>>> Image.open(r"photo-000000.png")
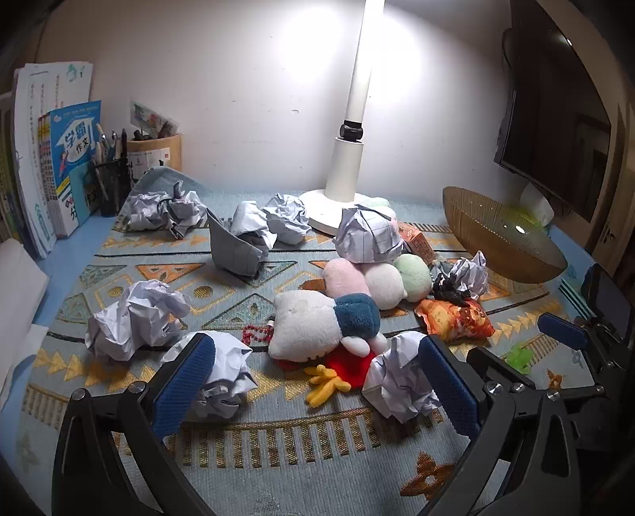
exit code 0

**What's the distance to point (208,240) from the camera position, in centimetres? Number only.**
27.9

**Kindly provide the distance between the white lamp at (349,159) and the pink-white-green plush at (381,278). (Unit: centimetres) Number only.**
21.5

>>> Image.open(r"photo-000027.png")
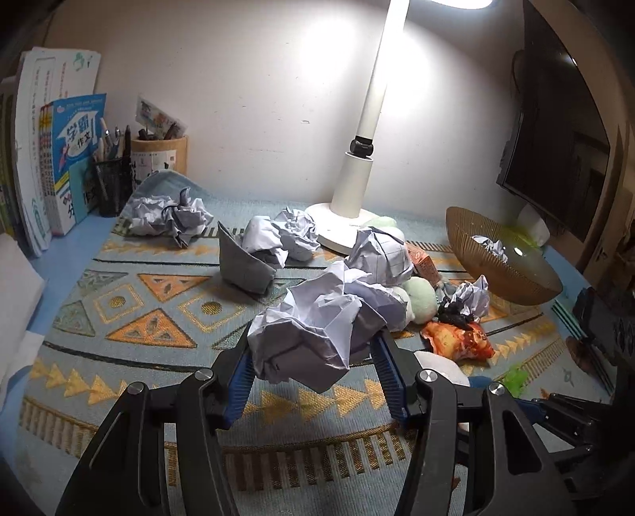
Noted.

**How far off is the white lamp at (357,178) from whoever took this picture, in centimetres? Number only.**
35.3

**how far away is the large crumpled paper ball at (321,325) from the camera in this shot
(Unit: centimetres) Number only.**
9.3

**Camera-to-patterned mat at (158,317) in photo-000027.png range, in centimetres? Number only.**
17.7

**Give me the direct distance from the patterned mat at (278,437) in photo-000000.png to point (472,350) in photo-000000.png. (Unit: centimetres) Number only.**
13.3

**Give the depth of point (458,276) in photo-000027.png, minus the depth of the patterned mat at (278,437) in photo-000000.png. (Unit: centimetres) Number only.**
22.1

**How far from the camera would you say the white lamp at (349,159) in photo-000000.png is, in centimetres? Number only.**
34.4

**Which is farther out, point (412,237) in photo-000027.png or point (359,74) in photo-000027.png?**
point (412,237) in photo-000027.png

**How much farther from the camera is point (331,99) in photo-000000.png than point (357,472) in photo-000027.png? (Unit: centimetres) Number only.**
23.7

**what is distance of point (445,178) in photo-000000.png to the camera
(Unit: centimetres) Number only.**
47.1

